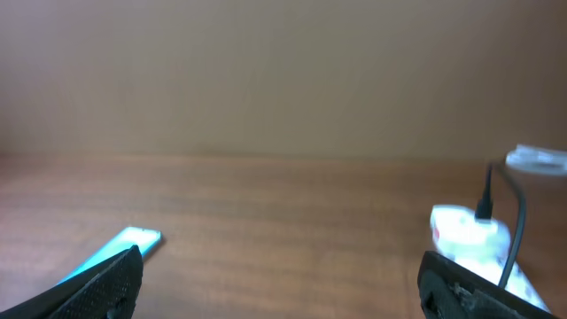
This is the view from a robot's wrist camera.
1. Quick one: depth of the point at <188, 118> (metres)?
0.660 metres
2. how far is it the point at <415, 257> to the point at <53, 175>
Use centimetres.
74.5 centimetres
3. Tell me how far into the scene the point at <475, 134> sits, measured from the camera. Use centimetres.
55.5 centimetres
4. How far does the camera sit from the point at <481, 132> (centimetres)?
55.2 centimetres
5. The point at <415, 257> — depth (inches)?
13.8 inches
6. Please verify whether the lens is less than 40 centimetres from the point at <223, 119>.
no
